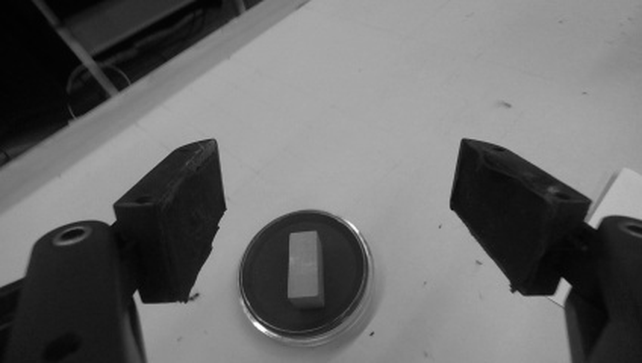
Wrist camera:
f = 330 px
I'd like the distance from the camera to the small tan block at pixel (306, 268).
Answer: 163 millimetres
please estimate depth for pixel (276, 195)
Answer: 239 millimetres
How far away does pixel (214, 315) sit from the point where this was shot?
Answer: 195 millimetres
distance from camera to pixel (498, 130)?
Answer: 242 millimetres
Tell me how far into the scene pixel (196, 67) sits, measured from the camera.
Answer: 377 millimetres
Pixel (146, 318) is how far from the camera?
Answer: 200 millimetres
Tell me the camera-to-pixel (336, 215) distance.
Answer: 222 millimetres
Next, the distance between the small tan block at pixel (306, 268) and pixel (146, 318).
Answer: 114 millimetres
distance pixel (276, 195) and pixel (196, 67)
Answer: 227 millimetres
